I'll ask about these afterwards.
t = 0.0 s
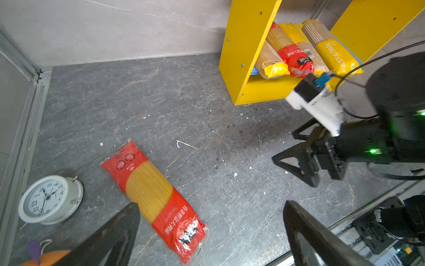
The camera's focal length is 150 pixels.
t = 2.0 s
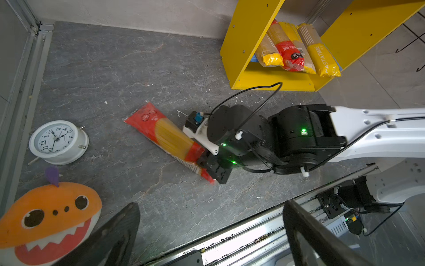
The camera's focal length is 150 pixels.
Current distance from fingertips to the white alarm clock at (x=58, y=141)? Looks like 403 millimetres.
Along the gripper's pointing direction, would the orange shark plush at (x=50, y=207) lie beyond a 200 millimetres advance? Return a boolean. False
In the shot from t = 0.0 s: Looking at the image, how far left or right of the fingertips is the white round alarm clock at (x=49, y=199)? Close to 328 millimetres to the left.
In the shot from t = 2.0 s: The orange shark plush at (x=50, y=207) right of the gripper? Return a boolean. False
